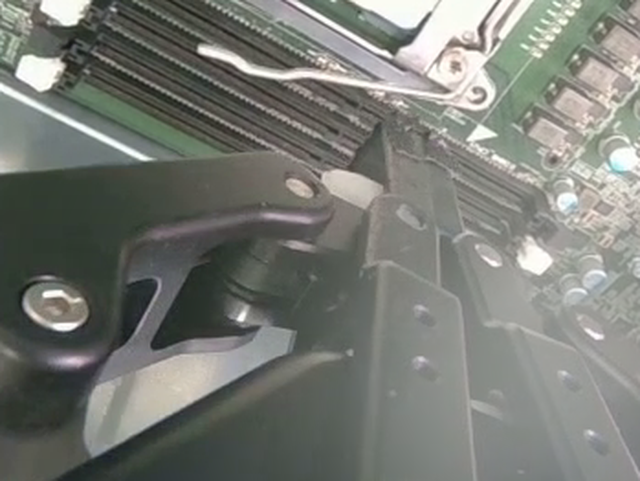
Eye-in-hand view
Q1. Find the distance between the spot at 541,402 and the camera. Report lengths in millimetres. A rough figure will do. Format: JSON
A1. {"result_mm": 86}

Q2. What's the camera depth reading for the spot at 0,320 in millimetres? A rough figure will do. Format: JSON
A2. {"result_mm": 67}

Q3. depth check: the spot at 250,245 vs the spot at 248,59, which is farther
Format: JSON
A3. {"result": "spot at 248,59"}

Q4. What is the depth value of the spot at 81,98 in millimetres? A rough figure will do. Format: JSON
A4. {"result_mm": 208}

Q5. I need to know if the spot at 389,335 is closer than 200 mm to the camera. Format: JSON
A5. {"result": true}

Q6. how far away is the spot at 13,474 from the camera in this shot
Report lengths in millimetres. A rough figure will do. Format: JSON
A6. {"result_mm": 66}

